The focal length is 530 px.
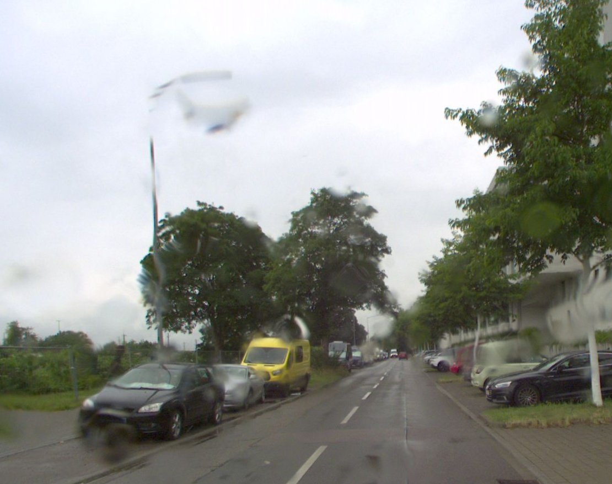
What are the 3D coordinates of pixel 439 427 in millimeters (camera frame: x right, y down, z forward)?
(2797, 3768, 10446)

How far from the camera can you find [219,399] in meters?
13.7

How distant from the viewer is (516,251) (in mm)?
11430

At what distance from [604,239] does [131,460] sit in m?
9.54

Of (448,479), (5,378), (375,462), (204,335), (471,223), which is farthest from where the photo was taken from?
(204,335)

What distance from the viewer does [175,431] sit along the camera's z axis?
10872mm

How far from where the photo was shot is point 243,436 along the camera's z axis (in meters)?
11.2

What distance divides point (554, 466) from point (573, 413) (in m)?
4.42

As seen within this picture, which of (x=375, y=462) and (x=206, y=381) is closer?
(x=375, y=462)

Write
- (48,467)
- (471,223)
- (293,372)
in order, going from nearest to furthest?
(48,467)
(471,223)
(293,372)

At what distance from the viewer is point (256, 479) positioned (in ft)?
21.7

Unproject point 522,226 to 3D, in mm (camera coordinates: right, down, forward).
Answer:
(4021, -318, 9578)

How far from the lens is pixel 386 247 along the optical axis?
40658 mm

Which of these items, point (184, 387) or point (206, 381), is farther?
point (206, 381)

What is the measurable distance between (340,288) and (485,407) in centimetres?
2200

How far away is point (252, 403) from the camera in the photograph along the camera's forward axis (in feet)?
55.5

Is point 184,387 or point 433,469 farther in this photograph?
point 184,387

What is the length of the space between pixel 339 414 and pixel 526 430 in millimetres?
5772

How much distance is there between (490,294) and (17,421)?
21.1 m

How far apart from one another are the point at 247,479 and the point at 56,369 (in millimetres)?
28106

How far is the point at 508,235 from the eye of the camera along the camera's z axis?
971cm

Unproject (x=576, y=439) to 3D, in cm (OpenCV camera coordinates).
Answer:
(443, 312, 778)

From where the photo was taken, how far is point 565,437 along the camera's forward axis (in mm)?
8166
